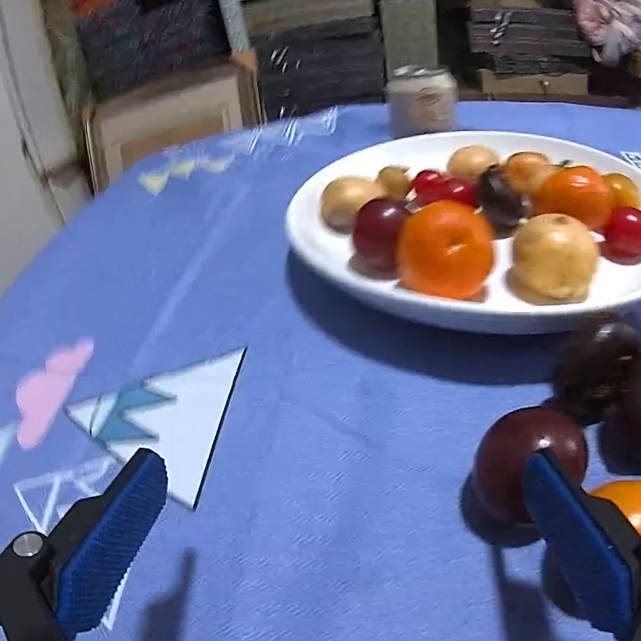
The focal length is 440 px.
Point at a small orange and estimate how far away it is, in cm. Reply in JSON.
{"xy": [445, 250], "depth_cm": 18.4}
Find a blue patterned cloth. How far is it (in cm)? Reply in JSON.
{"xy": [311, 625], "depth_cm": 11.7}
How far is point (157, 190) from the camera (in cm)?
44.8
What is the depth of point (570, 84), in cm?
104.3
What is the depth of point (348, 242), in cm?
26.9
